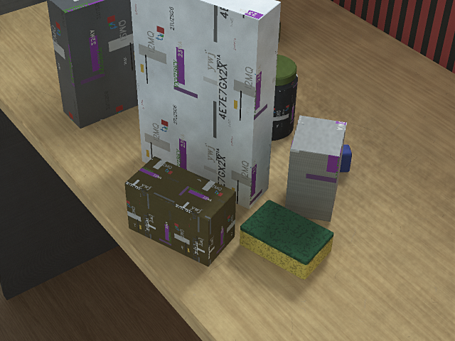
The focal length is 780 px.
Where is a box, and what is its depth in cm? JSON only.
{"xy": [208, 87], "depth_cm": 101.3}
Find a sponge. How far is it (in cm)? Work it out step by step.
Position in the image: (286, 239)
Endpoints: (249, 217), (323, 259)
Size in the image = √((323 − 249)² + (259 − 217)²) = 85 px
Actual size ≈ 11.3 cm
Depth = focal length × actual size / size in the image = 780 × 11.3 / 85 = 103.7 cm
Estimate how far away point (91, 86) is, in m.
1.206
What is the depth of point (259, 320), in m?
0.957
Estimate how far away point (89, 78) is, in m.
1.195
